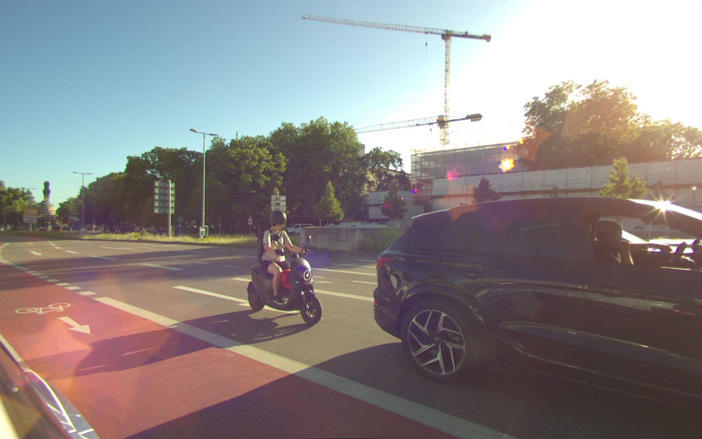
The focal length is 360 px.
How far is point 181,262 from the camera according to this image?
14398mm

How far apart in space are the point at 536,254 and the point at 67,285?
10.8 meters

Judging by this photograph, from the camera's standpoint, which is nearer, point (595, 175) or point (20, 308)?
point (20, 308)

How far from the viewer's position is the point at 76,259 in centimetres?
1712

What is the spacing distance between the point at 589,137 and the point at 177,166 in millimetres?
73128

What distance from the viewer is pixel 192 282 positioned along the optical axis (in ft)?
31.2

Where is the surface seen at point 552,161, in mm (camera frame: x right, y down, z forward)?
(29677, -7949, 52294)

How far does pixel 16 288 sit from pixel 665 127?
7314 cm

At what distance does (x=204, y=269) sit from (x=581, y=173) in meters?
44.8

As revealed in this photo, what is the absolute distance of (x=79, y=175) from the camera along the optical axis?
4846 centimetres

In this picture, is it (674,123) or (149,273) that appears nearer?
(149,273)

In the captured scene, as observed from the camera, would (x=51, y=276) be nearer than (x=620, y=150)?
Yes

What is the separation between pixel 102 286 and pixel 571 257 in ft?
32.6

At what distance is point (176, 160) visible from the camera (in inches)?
2943

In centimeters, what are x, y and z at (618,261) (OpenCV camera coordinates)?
(198, 31, 265)

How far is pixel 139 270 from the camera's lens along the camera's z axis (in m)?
12.1

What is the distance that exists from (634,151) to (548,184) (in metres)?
12.6

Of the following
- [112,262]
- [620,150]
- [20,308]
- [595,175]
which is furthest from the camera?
[620,150]

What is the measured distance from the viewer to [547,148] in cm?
5277

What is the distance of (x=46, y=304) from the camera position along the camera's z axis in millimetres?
6968

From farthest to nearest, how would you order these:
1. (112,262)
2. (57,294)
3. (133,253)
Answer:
(133,253)
(112,262)
(57,294)

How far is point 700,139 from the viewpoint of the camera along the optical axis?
5374 centimetres

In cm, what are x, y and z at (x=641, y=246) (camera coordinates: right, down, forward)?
(268, 25, 330)
